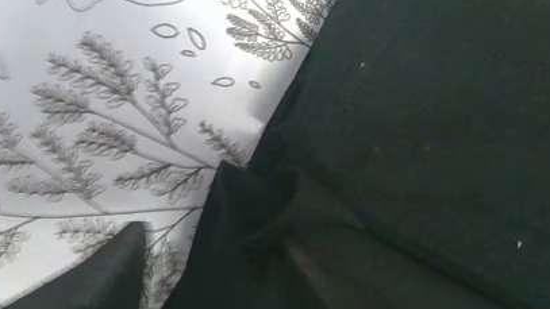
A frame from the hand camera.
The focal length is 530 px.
1. Which direction, left or right, aligns the end effector with the black cloth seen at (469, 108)? Tell me briefly.
Should be right.
2. How far in the gripper's pointing direction does the black cloth lie beyond the fingertips? Tell me briefly.
Approx. 34 mm.
